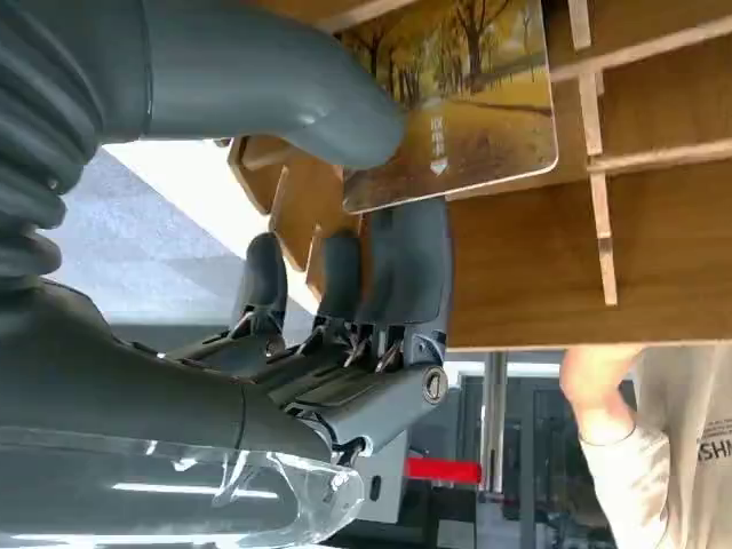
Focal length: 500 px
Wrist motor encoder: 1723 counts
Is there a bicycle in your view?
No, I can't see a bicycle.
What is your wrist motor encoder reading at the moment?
My wrist motor encoder reads 1723 counts.
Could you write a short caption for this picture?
A grey robotic hand holds a card printed with an autumn tree scene.
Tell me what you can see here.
Your dark grey jointed fingers are gripping a printed card beside a brown wooden surface with pale strips, and part of a person in a light-coloured top is visible in the background.
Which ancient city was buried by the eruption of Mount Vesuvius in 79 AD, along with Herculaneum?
Pompeii was buried by that eruption.
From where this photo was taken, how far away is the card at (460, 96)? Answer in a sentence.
In this image, the depth of the card at (460, 96) is roughly 11.3 cm.
